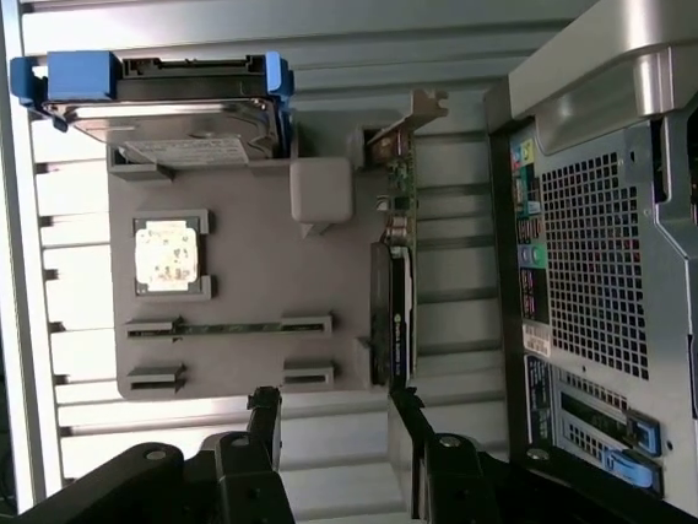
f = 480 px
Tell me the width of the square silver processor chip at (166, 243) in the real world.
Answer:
That'd be about 4.5 centimetres.
